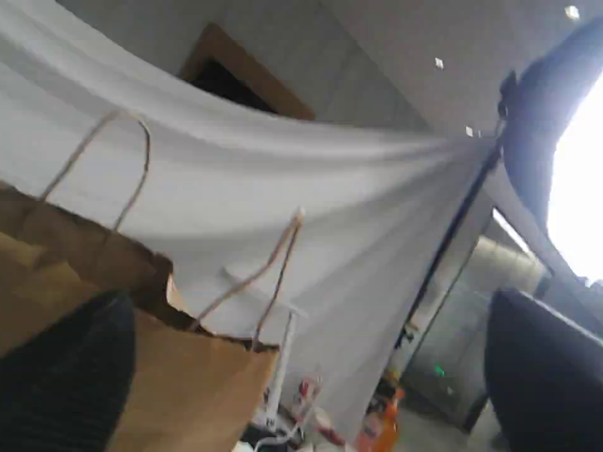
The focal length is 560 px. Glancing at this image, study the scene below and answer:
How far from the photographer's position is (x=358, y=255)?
1876 mm

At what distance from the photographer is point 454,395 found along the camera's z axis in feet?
21.98

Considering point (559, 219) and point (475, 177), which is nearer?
point (559, 219)

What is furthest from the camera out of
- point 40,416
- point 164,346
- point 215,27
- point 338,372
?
point 215,27

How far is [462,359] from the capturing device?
6738mm

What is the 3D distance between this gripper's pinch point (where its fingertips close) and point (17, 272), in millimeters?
248

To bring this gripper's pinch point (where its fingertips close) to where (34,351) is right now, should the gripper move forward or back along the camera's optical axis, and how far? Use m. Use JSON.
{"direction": "back", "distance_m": 0.033}

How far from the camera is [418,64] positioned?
4.31 meters

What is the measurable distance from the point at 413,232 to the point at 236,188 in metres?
0.74

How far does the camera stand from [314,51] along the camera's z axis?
16.250ft

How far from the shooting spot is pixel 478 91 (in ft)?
13.57

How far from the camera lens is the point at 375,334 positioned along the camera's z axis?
2014 millimetres

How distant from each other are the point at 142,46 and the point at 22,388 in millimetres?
4545

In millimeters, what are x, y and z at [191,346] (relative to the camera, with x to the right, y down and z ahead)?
(-62, 68, 324)

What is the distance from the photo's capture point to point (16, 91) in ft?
3.83

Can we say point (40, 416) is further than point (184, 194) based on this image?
No

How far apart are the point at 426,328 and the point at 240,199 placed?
591.8 cm

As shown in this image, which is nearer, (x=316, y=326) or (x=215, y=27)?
(x=316, y=326)

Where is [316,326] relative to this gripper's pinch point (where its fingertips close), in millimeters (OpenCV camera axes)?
(45, 305, 1744)

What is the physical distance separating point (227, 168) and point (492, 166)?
1030mm

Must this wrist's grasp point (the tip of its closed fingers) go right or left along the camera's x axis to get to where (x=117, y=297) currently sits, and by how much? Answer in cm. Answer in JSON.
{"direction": "left", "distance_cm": 3.9}

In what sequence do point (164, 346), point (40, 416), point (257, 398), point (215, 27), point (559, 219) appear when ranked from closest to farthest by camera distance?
point (40, 416)
point (164, 346)
point (257, 398)
point (559, 219)
point (215, 27)

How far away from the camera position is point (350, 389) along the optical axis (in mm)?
2000

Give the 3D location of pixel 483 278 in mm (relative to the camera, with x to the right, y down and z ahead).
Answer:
(2152, 617, 6746)

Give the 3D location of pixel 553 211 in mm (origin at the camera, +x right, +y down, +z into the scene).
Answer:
(689, -39, 1550)

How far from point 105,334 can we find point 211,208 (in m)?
1.41

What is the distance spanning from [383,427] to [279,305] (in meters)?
0.46
